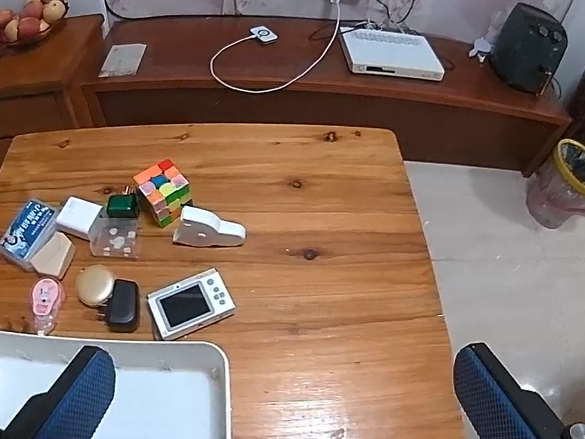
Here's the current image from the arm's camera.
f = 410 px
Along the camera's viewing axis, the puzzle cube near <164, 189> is 478 mm out.
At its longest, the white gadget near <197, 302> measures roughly 89 mm.
